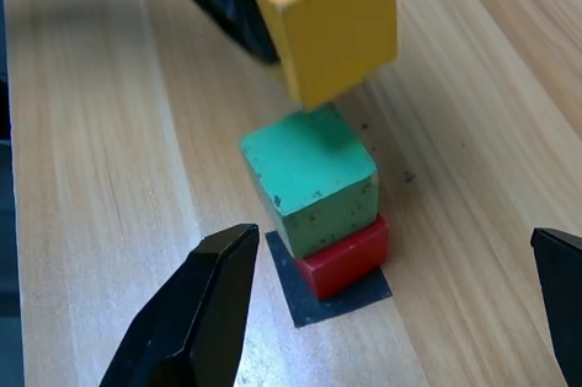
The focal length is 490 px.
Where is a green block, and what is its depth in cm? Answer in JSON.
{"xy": [310, 177], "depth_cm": 18.3}
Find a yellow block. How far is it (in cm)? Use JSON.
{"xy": [325, 5], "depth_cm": 13.8}
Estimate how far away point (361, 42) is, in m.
0.153
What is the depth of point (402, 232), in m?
0.257
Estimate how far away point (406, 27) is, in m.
0.335
